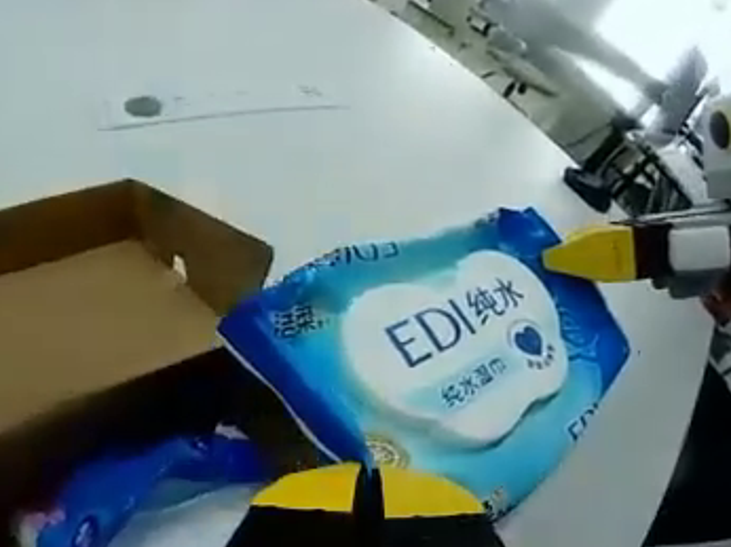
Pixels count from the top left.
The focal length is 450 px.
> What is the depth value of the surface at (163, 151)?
14.1 in
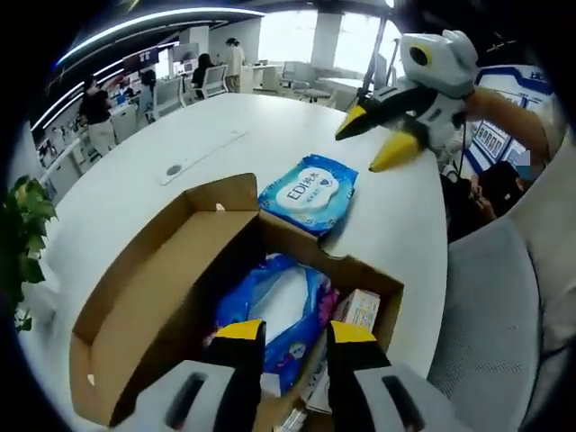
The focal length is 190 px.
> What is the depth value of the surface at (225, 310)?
6.1 in
